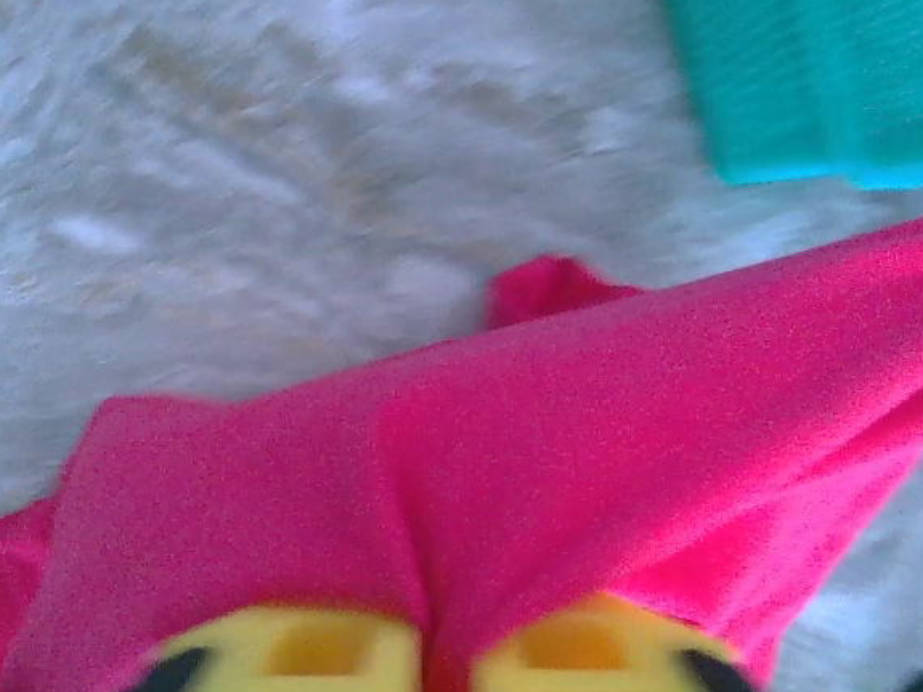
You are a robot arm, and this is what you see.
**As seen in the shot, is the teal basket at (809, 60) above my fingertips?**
yes

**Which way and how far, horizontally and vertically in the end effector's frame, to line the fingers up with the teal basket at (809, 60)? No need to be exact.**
21 centimeters to the right / 7 centimeters up

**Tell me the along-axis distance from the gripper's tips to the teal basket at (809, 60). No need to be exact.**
approximately 33 centimeters

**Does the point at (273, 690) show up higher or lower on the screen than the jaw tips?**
lower

